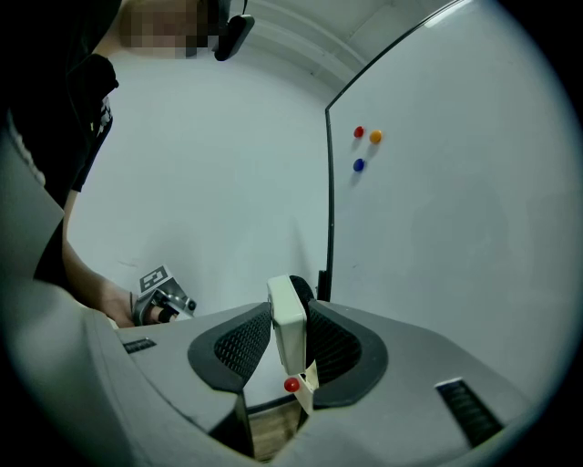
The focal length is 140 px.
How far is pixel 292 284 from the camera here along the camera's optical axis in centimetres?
12.0

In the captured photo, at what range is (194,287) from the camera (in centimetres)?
55.0

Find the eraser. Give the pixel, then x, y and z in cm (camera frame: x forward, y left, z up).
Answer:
(285, 330), at (9.5, 0.5, -7.5)

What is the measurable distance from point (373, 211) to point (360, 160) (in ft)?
0.370

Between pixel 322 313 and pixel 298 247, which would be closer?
pixel 322 313

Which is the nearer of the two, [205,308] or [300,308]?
[300,308]

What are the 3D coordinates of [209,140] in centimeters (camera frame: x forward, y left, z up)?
(63.8, 47.6, 54.3)

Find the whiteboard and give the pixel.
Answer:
[455, 227]

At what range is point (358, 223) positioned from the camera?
0.238 m

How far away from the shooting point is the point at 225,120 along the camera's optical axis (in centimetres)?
68.9

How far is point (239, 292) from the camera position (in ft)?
2.117

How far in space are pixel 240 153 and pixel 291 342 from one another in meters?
0.892

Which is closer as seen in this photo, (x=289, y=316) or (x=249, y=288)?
(x=289, y=316)

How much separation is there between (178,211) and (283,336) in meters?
0.728

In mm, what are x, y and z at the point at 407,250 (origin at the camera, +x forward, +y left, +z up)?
(153, -156, -22)

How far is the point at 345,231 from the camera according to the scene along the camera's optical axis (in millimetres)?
266

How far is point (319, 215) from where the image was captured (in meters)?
0.935

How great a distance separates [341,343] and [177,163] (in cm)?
90.3

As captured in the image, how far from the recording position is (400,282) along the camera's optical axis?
155 mm
